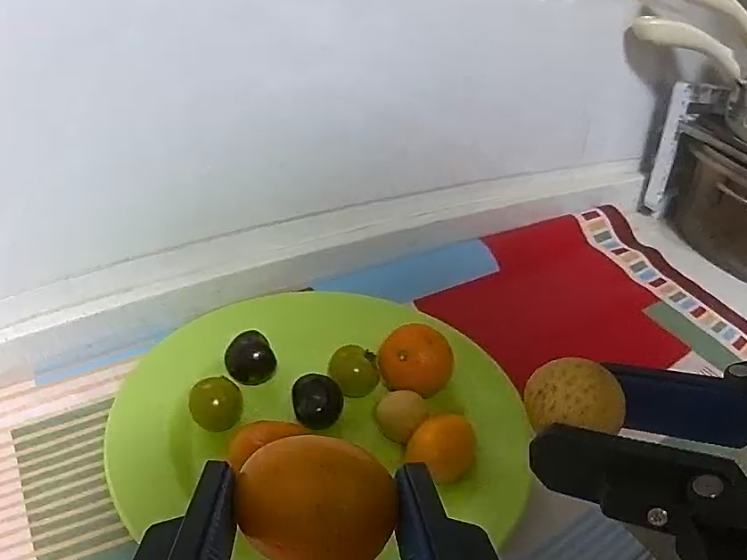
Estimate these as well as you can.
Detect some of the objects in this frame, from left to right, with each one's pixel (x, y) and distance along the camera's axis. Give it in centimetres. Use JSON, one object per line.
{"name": "green grape", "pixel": [215, 403], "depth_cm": 27.3}
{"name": "dark purple grape", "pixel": [250, 359], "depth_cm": 30.0}
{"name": "dark purple grape", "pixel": [317, 399], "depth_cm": 27.6}
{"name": "green grape", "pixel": [351, 366], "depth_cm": 29.3}

